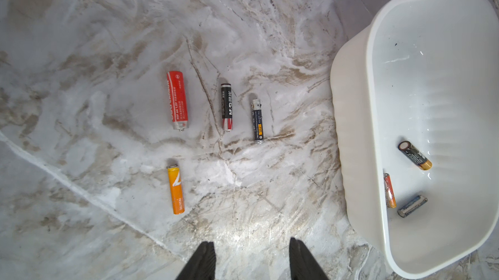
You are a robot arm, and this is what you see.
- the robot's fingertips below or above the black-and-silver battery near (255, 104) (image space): Below.
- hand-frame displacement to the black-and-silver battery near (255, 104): Right by 0 centimetres, up by 4 centimetres and forward by 12 centimetres.
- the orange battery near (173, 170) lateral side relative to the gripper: Left.
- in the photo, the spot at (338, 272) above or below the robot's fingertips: Below.
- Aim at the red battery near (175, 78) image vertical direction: Up.
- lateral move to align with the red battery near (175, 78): Left by 7 centimetres.
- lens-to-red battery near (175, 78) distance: 16 centimetres.
